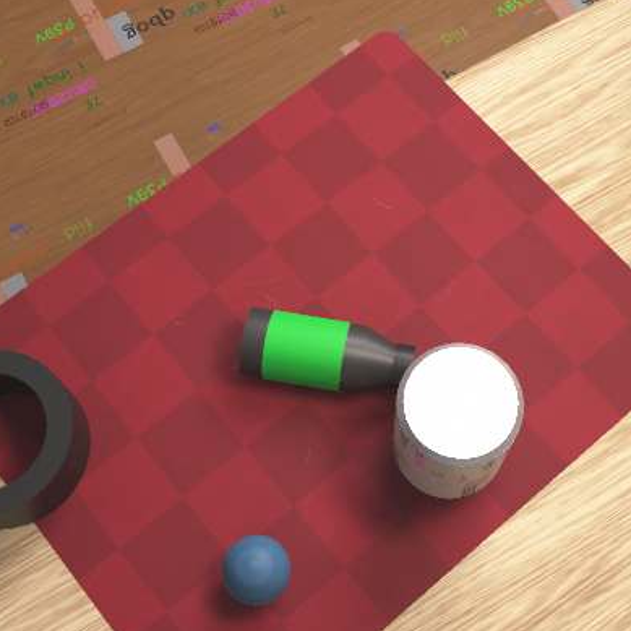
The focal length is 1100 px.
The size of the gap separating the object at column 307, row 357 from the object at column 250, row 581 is 10.2 cm.
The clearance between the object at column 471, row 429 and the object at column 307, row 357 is 0.4 cm.
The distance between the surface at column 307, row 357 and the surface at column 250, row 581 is 14.4 cm.
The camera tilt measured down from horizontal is 70°.
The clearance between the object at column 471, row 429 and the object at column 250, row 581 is 9.1 cm.
